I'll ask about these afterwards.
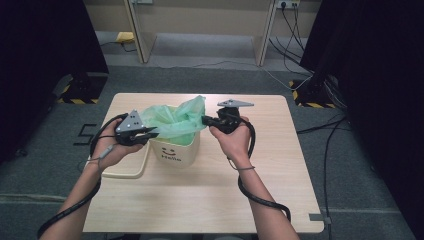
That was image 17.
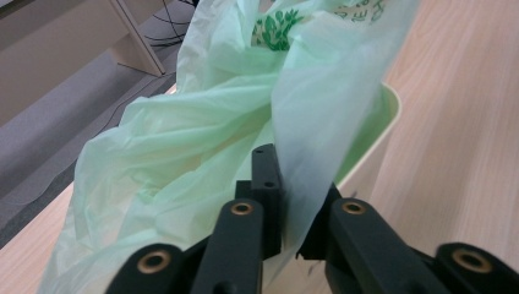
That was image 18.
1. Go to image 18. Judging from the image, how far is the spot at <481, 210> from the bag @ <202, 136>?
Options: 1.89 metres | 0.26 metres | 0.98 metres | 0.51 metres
0.26 metres
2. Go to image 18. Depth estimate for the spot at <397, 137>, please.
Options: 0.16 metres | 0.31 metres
0.31 metres
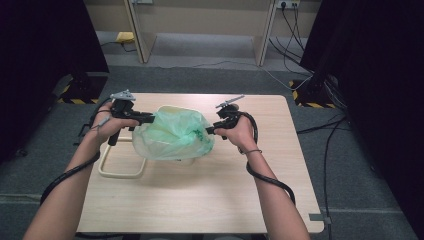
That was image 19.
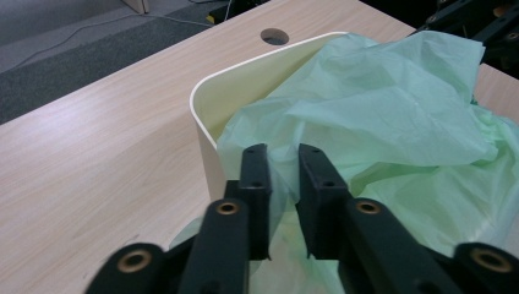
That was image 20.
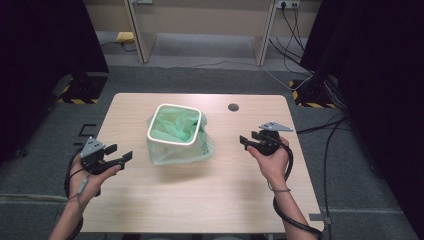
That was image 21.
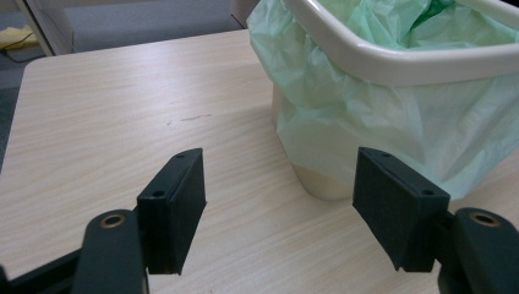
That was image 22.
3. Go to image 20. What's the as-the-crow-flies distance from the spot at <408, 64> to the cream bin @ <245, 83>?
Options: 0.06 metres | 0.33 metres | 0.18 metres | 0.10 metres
0.10 metres
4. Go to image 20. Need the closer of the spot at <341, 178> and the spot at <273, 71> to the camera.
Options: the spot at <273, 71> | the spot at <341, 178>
the spot at <341, 178>
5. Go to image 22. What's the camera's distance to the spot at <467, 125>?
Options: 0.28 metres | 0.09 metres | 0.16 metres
0.16 metres
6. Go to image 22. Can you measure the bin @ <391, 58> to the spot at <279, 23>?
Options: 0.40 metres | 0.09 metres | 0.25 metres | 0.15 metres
0.09 metres
